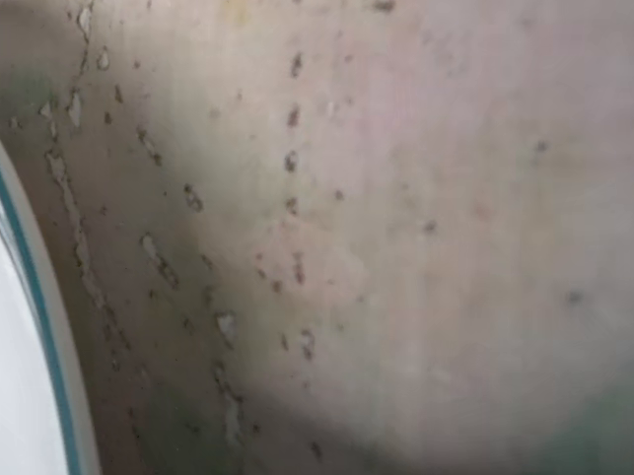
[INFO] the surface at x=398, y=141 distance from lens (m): 0.087
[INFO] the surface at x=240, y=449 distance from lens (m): 0.101
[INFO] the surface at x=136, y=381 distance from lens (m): 0.112
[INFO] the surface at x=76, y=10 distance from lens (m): 0.119
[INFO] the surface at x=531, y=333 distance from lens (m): 0.080
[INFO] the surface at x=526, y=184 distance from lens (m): 0.080
